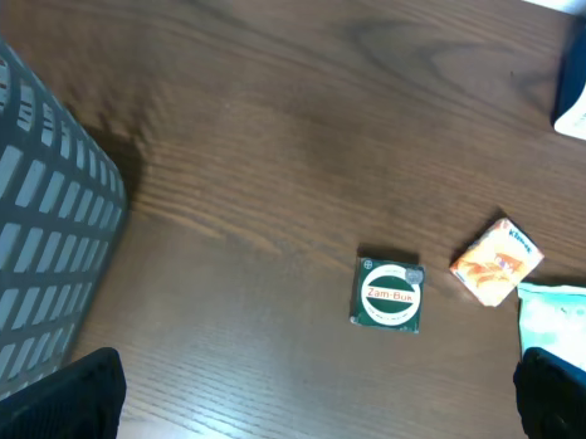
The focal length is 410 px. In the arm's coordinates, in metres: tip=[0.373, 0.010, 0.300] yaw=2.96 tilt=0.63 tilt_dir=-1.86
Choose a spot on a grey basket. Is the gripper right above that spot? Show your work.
Grey basket: pixel (18, 195)
Spot straight below the gripper: (286, 314)
Error right in the image ≈ -0.145 m
Error up in the image ≈ 0.067 m
Image right, in the arm's axes = (cos(yaw), sin(yaw)) = (cos(2.96), sin(2.96)) = (-0.984, 0.181)
Image up, in the arm's axes = (-sin(yaw), cos(yaw)) = (-0.181, -0.984)
Move = error right × image right + error up × image up = -0.145 × (-0.984, 0.181) + 0.067 × (-0.181, -0.984) = (0.131, -0.092) m
Goal = tip + move = (0.373, 0.010) + (0.131, -0.092) = (0.504, -0.082) m
Distance to move = √(0.131² + (-0.092)²) = 0.160 m
Lined up (within 0.02 m)? 0.160 ≥ 0.02, so no
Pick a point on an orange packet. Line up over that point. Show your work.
Orange packet: pixel (502, 258)
Spot straight below the gripper: (286, 314)
Error right in the image ≈ 0.203 m
Error up in the image ≈ 0.056 m
Image right, in the arm's axes = (cos(yaw), sin(yaw)) = (cos(2.96), sin(2.96)) = (-0.984, 0.181)
Image up, in the arm's axes = (-sin(yaw), cos(yaw)) = (-0.181, -0.984)
Move = error right × image right + error up × image up = 0.203 × (-0.984, 0.181) + 0.056 × (-0.181, -0.984) = (-0.210, -0.018) m
Goal = tip + move = (0.373, 0.010) + (-0.210, -0.018) = (0.163, -0.008) m
Distance to move = √((-0.210)² + (-0.018)²) = 0.211 m
Lined up before the move (within 0.02 m)? 0.211 ≥ 0.02, so no
